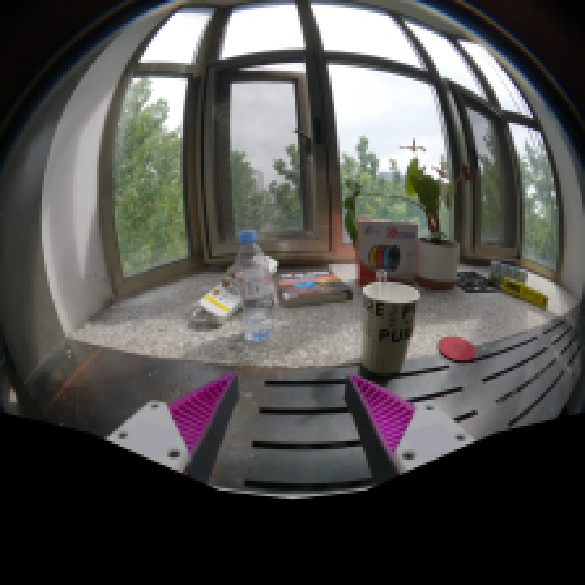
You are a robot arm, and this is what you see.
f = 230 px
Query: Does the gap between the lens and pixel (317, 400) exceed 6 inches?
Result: yes
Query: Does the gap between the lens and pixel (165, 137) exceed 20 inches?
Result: yes
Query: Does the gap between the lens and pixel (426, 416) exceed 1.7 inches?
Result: yes
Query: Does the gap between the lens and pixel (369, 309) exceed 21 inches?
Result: no
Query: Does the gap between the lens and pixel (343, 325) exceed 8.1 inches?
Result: yes
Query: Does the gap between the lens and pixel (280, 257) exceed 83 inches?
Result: no
